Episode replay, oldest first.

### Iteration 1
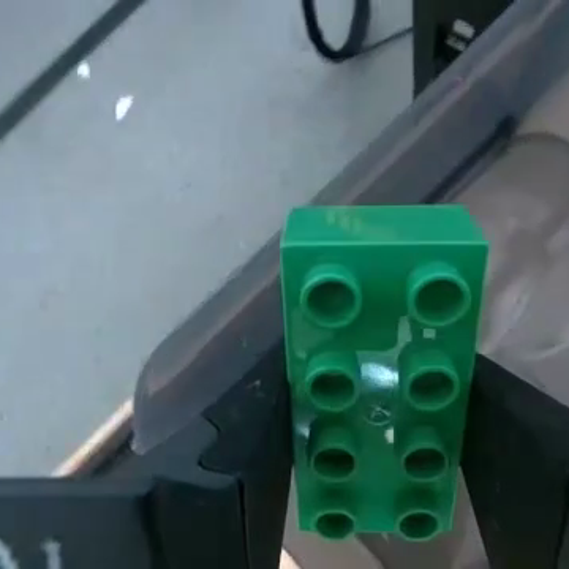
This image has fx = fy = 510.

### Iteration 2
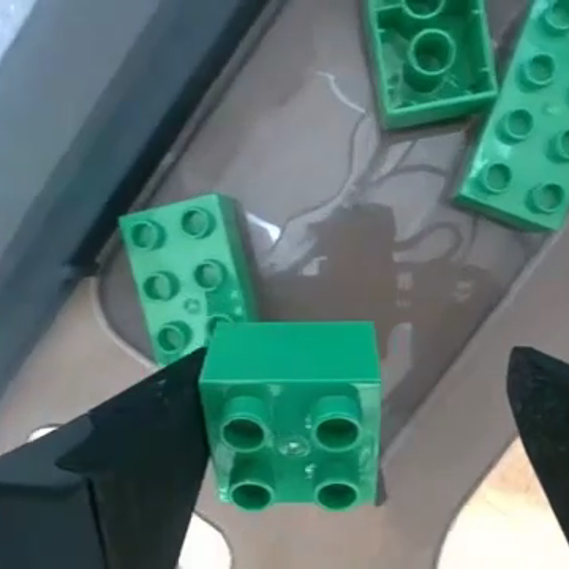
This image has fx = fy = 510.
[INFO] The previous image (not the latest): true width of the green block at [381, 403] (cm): 3.1
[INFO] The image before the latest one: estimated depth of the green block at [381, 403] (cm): 9.0
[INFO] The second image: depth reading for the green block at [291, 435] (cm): 9.2
